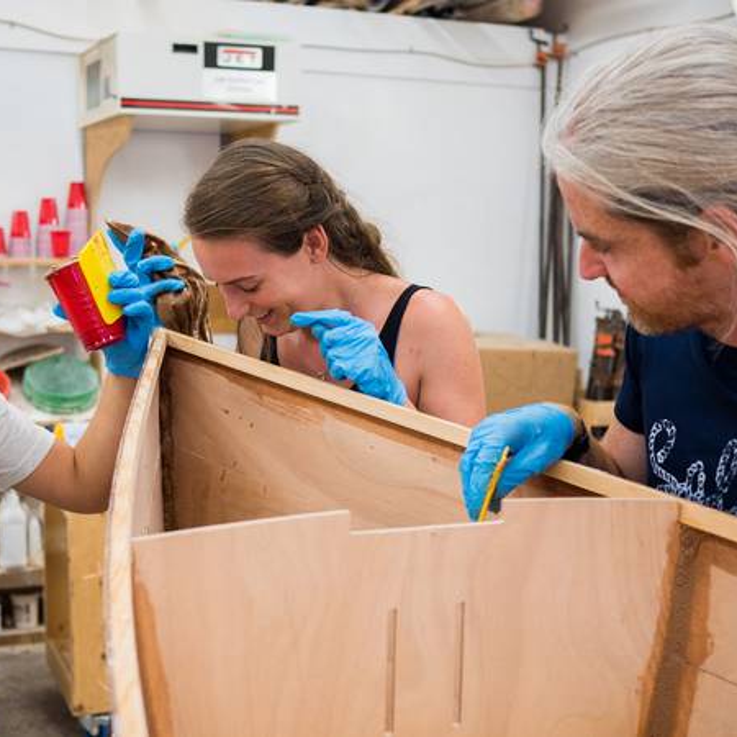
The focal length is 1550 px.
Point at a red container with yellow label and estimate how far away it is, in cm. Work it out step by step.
Position in the image: (89, 295)
Opposite edges: (81, 249), (99, 348)
Size in the image = √((99 − 81)² + (348 − 249)²) = 101 px
Actual size ≈ 13.3 cm
Depth = focal length × actual size ÷ size in the image = 1550 × 13.3 ÷ 101 = 204.1 cm
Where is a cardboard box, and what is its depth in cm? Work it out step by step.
Position in the image: (526, 370)
Opposite edges: (480, 362), (575, 379)
Size in the image = √((575 − 480)² + (379 − 362)²) = 97 px
Actual size ≈ 21.3 cm
Depth = focal length × actual size ÷ size in the image = 1550 × 21.3 ÷ 97 = 340.4 cm
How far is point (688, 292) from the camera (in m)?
1.69
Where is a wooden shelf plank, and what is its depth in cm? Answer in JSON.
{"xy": [9, 262], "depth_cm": 320.0}
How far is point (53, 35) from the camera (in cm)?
329.9
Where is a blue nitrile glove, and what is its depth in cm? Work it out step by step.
Position in the image: (136, 303)
Opposite edges: (128, 377), (141, 231)
Size in the image = √((141 − 128)² + (377 − 231)²) = 147 px
Actual size ≈ 19.7 cm
Depth = focal length × actual size ÷ size in the image = 1550 × 19.7 ÷ 147 = 207.7 cm
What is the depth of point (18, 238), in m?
3.22
